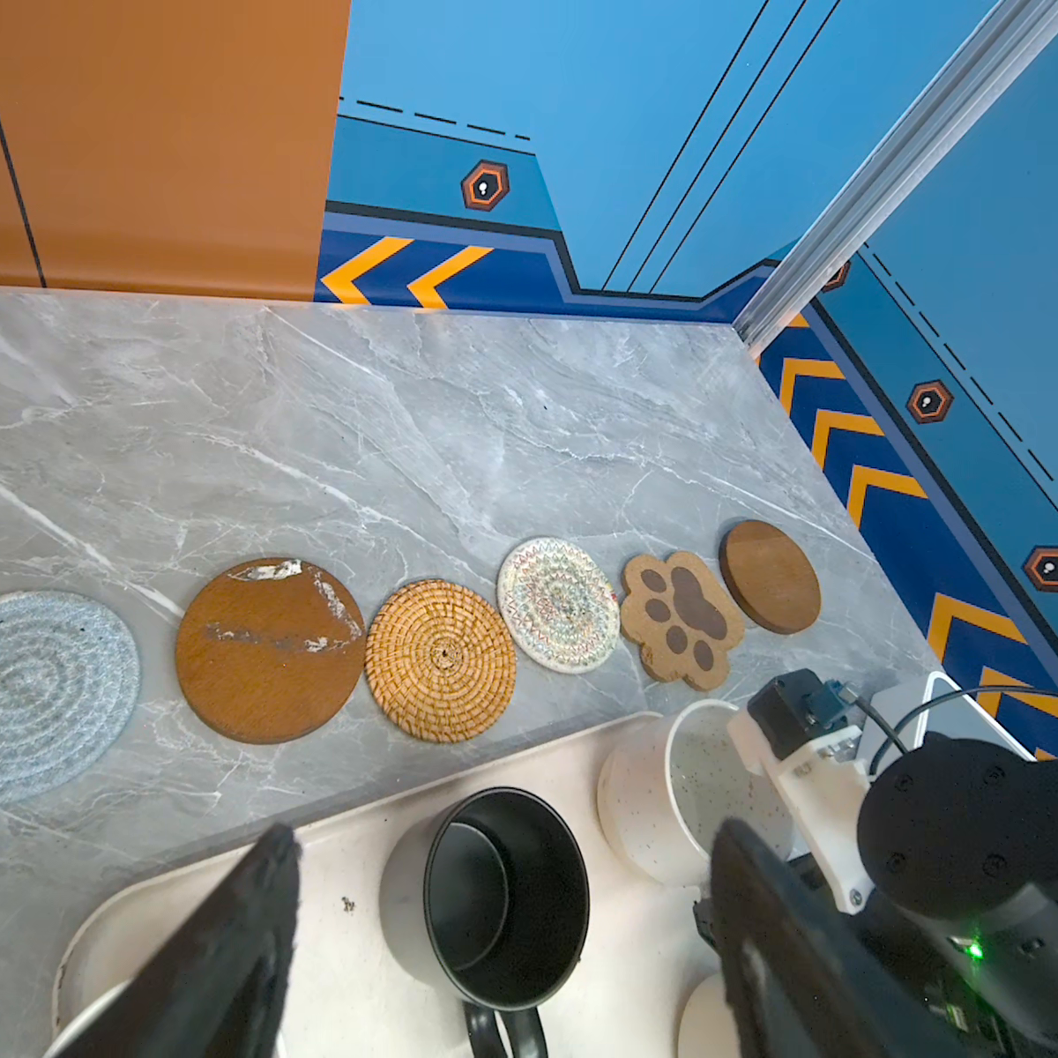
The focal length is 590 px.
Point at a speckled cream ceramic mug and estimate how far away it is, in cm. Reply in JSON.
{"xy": [656, 821], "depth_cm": 33.0}
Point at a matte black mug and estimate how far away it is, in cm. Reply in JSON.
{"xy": [486, 875], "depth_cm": 35.4}
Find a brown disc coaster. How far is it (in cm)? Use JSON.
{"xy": [274, 626], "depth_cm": 37.1}
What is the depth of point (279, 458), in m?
0.441
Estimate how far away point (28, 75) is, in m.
0.354
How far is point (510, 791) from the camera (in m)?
0.288
